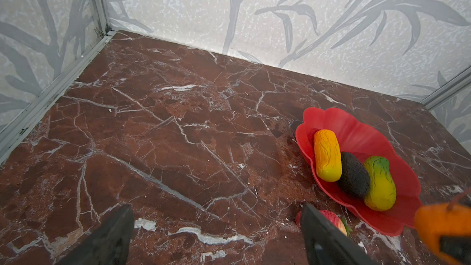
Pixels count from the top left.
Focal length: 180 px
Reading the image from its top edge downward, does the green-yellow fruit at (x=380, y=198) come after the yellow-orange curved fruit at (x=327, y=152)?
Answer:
Yes
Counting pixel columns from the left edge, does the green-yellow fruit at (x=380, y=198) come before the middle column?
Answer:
No
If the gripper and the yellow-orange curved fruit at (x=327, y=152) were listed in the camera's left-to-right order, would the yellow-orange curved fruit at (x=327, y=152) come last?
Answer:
Yes
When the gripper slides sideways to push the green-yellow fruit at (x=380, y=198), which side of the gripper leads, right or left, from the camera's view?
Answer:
Right
